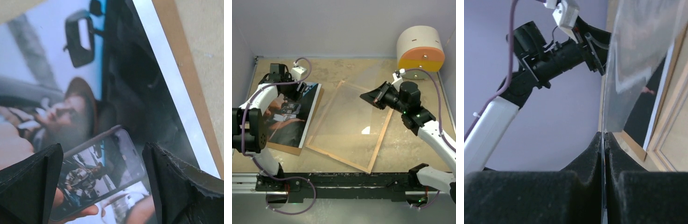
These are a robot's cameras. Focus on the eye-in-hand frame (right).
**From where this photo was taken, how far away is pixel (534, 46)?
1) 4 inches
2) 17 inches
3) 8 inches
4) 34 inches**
2

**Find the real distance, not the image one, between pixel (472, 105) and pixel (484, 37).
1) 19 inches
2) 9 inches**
2

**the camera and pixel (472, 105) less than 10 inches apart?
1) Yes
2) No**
2

